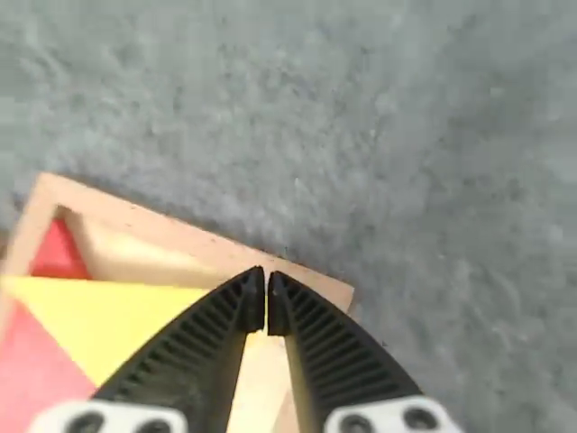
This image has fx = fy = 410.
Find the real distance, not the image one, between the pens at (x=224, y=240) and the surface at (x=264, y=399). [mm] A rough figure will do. not in this picture
please estimate depth for the yellow triangle at (x=108, y=316)
[mm] A rough figure will do. roughly 141 millimetres
